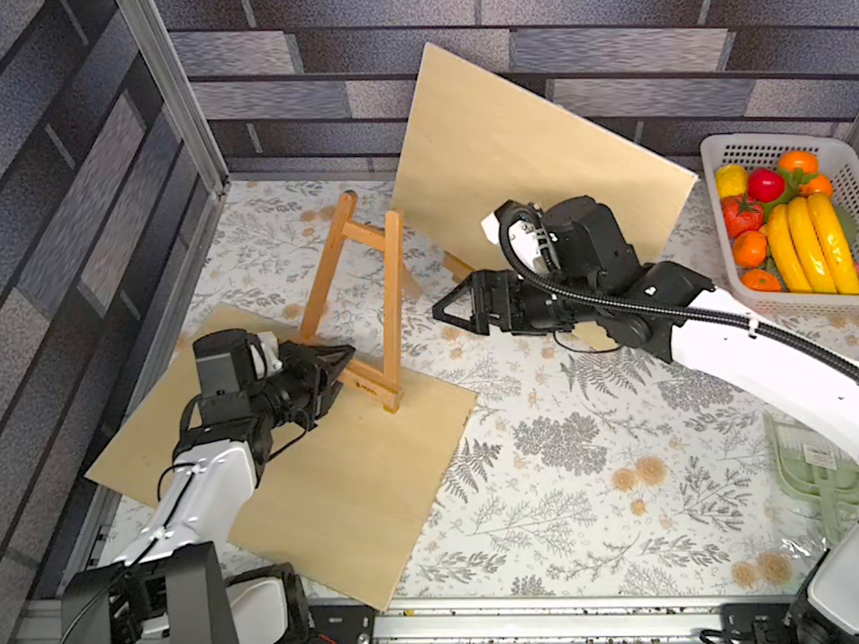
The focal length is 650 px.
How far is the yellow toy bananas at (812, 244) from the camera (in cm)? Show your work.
Actual span ≈ 15.5 cm
Endpoints: (802, 196), (823, 293)
Span in the image = √((823 - 802)² + (293 - 196)²) = 99 px
Distance from the camera = focal length · actual span / span in the image = 650 · 15.5 / 99 = 101.8 cm
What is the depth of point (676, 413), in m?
0.938
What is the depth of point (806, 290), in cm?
102.2
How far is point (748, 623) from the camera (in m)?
0.764
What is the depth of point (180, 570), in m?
0.431
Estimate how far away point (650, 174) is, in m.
0.822
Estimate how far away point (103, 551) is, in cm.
82.4
